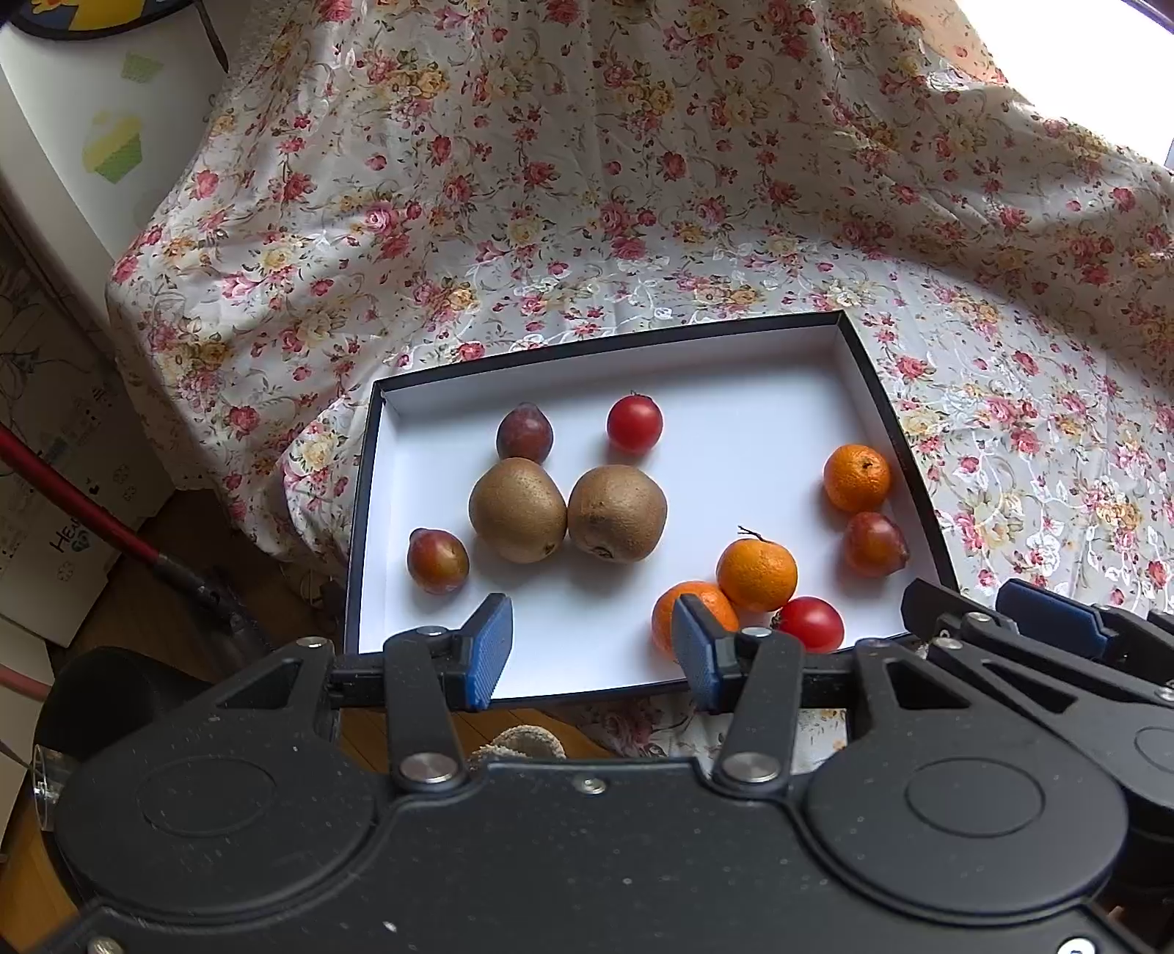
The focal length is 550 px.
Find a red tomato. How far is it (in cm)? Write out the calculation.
Location: (633, 422)
Edge pixels: (622, 449), (648, 397)
Apparent span = sqrt((648 - 622)^2 + (449 - 397)^2) = 58 px
Physical span ≈ 3.5 cm
Depth = focal length * physical span / apparent span = 550 * 3.5 / 58 = 33.2 cm
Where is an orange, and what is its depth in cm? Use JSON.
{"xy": [858, 478], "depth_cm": 28.1}
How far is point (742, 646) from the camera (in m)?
0.101
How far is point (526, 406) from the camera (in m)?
0.335
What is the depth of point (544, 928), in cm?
3.7
